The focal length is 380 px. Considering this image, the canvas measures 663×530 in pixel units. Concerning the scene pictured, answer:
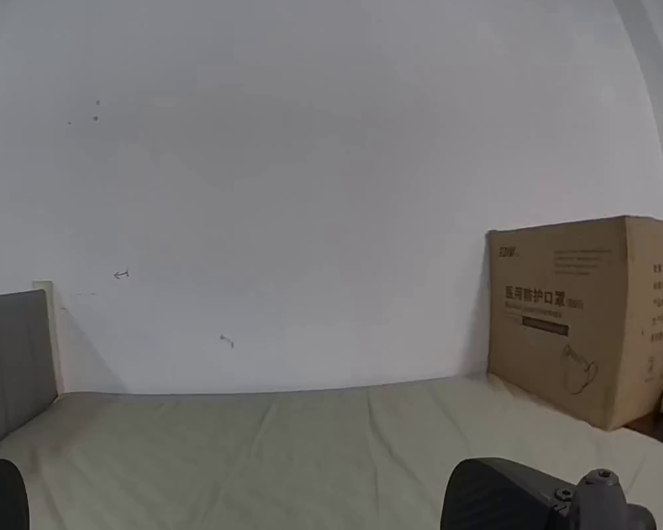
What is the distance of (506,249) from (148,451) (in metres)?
1.205

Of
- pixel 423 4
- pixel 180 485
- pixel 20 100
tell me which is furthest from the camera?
pixel 423 4

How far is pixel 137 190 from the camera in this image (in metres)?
1.056

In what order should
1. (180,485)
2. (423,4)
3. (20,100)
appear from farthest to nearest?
(423,4), (20,100), (180,485)

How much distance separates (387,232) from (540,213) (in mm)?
666

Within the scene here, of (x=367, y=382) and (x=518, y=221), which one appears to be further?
(x=518, y=221)

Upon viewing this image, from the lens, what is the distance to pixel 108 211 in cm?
103.5

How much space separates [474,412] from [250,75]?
121.7 centimetres

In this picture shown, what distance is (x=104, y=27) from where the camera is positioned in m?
1.016

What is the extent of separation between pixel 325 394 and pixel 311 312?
259 millimetres

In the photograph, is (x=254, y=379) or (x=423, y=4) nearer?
(x=254, y=379)

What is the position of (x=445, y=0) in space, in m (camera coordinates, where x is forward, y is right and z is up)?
(1.294, 0.543, 1.077)

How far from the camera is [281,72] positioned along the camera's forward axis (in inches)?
45.46

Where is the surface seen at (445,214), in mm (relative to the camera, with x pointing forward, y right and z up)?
(1269, 396, 172)

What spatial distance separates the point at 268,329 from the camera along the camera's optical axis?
114.5cm

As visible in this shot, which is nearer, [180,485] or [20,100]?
[180,485]

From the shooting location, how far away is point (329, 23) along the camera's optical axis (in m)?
1.192

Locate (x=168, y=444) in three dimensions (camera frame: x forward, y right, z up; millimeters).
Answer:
(720, -347, -408)

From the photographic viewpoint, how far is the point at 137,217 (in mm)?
1057

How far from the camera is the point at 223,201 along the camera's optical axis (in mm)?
1116

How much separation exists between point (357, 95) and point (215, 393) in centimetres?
108.4

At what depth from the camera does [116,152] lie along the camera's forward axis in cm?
103.9

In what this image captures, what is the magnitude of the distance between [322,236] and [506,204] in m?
0.713
